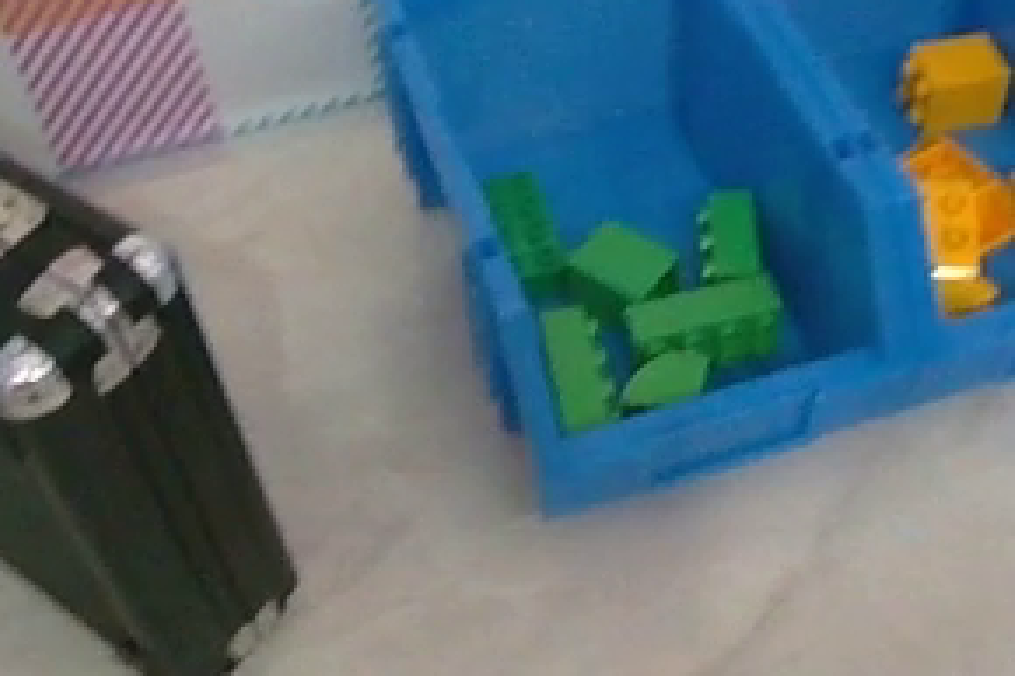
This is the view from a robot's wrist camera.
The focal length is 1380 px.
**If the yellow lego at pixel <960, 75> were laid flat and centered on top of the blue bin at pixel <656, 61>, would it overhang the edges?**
no

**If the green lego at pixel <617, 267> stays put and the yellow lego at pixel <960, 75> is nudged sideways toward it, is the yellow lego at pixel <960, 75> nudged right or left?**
left

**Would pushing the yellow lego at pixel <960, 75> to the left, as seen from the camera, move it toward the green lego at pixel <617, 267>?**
yes

